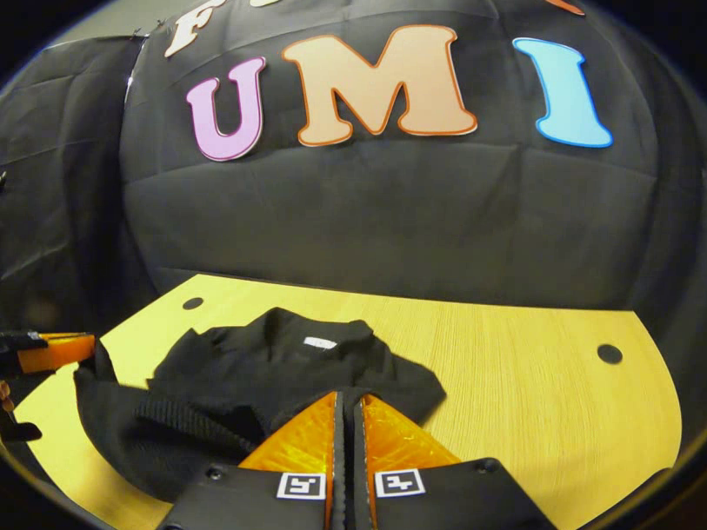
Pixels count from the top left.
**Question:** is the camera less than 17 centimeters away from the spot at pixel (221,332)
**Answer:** No.

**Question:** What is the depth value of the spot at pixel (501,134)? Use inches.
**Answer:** 16.3 inches from the camera.

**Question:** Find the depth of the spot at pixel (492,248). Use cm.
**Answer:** Looks like 50.2 centimeters.

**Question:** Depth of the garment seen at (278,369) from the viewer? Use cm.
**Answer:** 33.5 centimeters.

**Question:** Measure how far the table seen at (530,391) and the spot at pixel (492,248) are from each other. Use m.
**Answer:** approx 0.314 meters

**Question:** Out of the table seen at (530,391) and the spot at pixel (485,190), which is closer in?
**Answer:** Pretty sure it's the table seen at (530,391).

